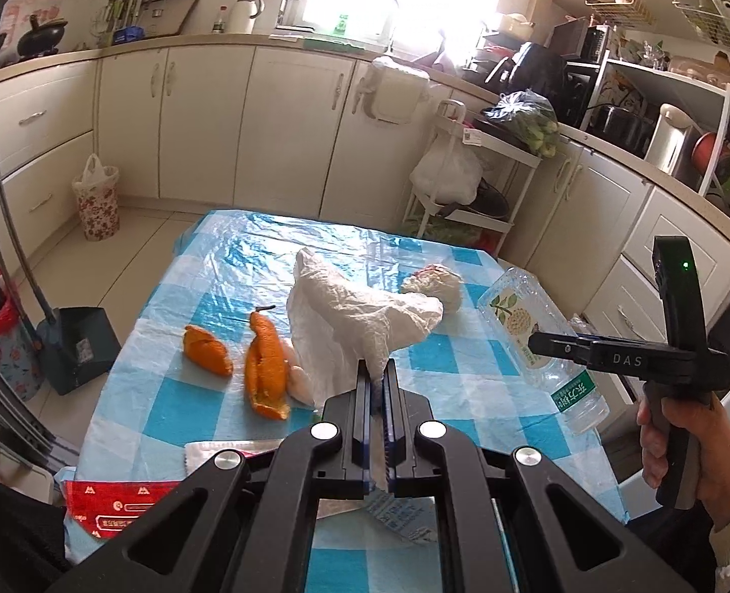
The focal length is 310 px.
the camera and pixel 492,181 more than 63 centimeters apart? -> Yep.
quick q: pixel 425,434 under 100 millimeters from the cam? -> Yep.
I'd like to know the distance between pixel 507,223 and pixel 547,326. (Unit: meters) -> 0.947
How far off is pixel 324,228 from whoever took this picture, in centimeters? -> 46.5
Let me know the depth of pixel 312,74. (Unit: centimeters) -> 87.7
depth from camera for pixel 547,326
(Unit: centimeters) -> 22.1
